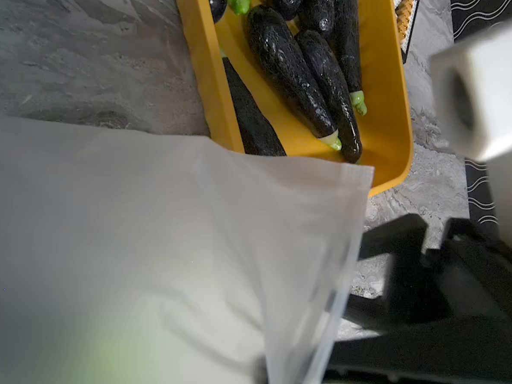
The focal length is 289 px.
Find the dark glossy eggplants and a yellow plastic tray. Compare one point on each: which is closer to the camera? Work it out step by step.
Dark glossy eggplants: pixel (296, 75), depth ≈ 28.3 cm
Yellow plastic tray: pixel (385, 97), depth ≈ 35.4 cm
Depths: 28.3 < 35.4
Closer: dark glossy eggplants
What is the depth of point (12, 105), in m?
0.18
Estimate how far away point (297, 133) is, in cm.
32.8
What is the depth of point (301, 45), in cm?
29.7
